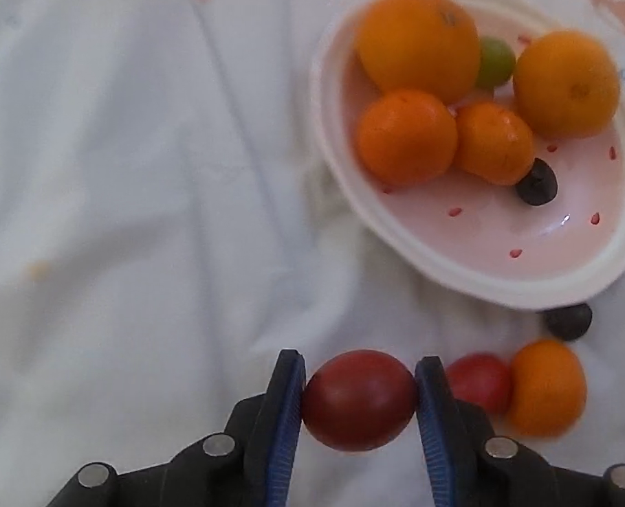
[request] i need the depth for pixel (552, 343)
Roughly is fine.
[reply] about 16 cm
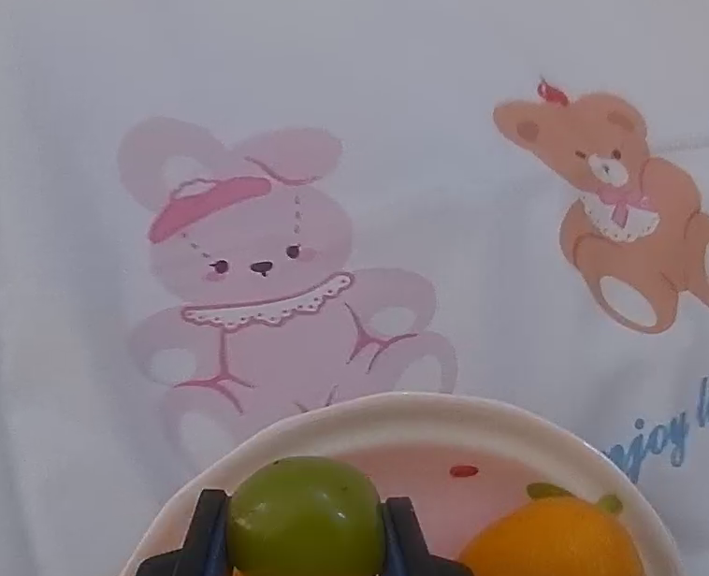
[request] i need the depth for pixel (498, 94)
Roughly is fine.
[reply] about 27 cm
